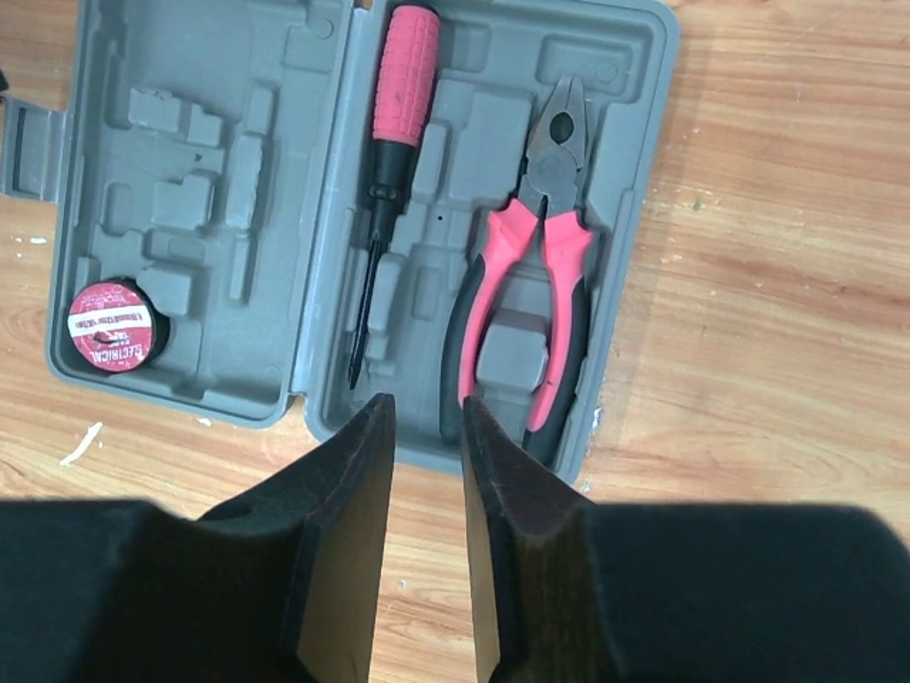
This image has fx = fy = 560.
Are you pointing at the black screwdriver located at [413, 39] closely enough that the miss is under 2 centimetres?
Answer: Nope
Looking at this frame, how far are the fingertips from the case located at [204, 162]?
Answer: The gap is 0.18 metres.
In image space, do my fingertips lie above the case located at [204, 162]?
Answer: Nope.
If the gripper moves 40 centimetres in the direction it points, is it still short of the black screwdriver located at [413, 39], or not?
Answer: Nope
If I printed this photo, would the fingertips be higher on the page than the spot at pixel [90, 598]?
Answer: Yep.
